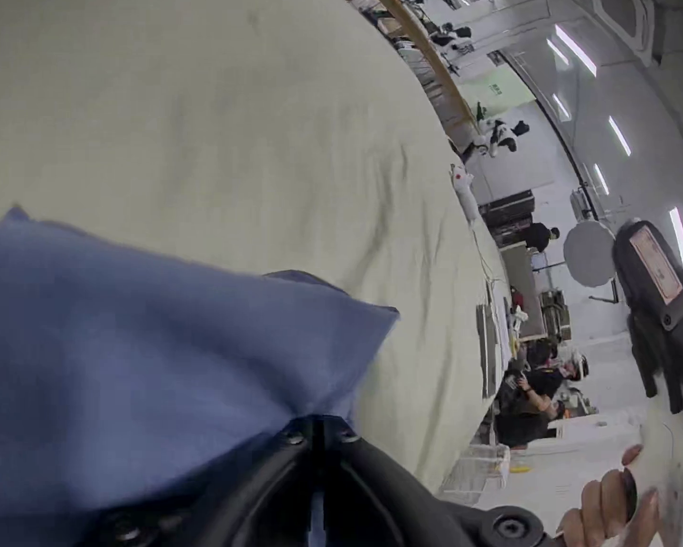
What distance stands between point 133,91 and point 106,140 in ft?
0.108

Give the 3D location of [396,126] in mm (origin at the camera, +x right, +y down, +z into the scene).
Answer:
(81, -211, 351)

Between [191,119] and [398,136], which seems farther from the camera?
[398,136]

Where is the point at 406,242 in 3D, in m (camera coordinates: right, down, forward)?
(0.063, -0.030, 0.257)

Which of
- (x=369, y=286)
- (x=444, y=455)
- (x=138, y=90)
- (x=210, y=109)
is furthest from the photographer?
(x=444, y=455)

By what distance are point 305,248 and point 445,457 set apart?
28.5 centimetres

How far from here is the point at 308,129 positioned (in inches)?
6.89

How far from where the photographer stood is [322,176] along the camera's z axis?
175 millimetres

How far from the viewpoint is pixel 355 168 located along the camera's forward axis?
0.708 ft

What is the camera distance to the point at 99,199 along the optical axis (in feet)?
0.218

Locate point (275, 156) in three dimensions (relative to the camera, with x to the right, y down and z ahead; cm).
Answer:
(-3.6, -6.7, 14.2)

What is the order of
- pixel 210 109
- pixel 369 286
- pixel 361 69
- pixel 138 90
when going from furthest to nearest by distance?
pixel 361 69 → pixel 369 286 → pixel 210 109 → pixel 138 90

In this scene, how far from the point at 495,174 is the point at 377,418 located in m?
5.061

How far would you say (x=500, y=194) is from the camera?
165.35 inches

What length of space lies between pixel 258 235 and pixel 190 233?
0.034 metres

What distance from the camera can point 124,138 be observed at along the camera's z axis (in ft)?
0.248

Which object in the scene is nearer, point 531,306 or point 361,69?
point 361,69

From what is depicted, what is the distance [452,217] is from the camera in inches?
17.66

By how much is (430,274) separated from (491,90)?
5.562 m

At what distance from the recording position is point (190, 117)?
0.102 metres

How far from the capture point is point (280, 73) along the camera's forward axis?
0.169 meters

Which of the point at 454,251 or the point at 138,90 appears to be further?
the point at 454,251

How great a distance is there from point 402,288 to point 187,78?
8.58 inches
